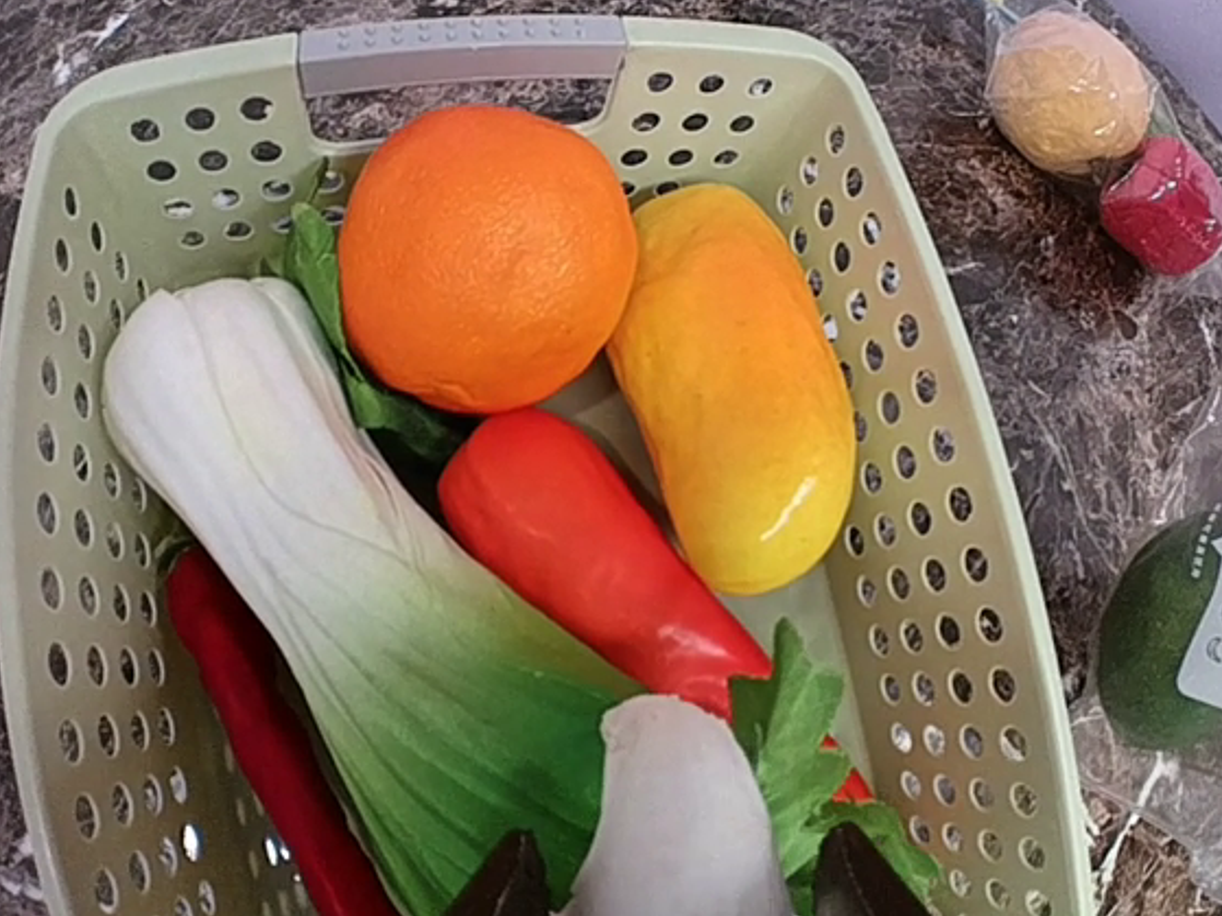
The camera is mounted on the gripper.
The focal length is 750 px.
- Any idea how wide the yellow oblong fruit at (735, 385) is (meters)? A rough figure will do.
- 0.05 meters
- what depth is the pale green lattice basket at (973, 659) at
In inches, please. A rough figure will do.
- 7 inches
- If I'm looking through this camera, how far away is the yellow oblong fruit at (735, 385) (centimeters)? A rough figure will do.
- 18 centimeters
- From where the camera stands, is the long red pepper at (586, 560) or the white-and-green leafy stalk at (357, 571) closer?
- The white-and-green leafy stalk
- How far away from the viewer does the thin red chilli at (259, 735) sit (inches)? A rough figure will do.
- 6 inches
